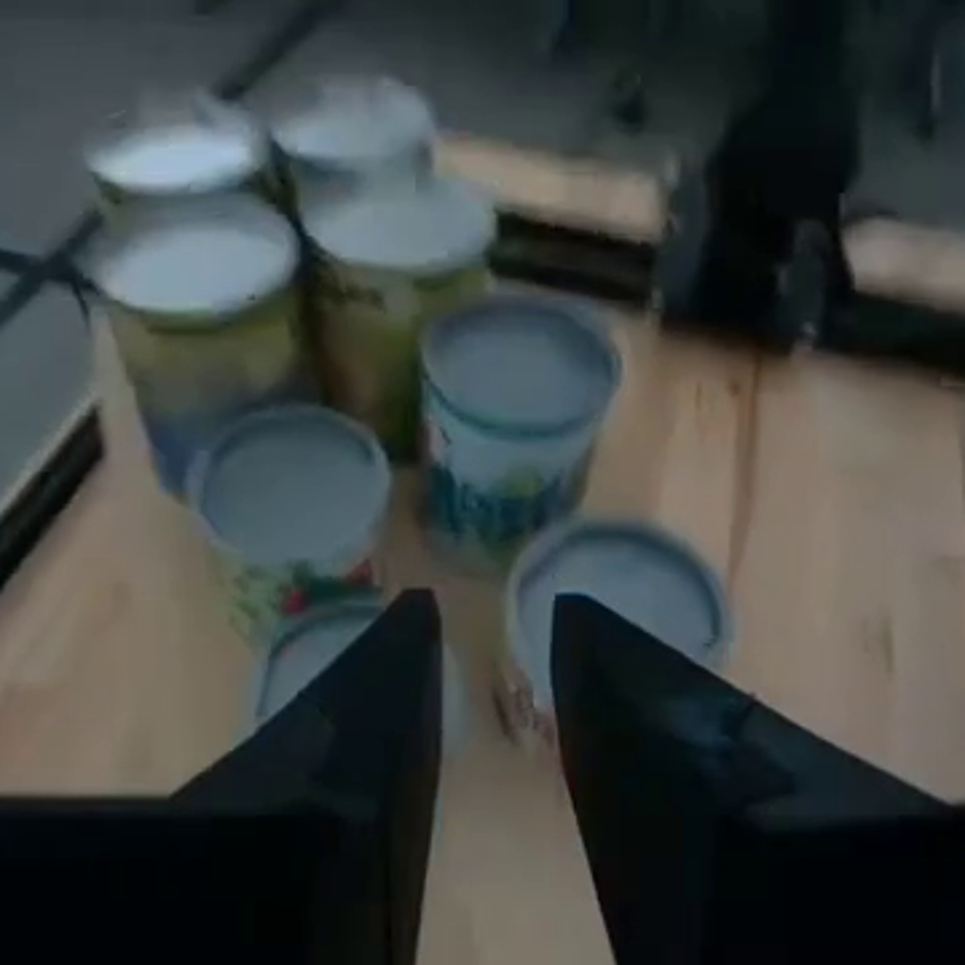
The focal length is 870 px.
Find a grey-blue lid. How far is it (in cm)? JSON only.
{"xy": [518, 352], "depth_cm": 28.3}
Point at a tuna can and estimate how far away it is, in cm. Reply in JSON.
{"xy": [293, 470], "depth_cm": 28.3}
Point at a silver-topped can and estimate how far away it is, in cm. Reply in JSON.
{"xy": [191, 264], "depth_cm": 28.0}
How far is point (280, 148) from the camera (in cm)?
32.6
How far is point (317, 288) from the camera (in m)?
0.297
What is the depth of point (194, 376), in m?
0.283
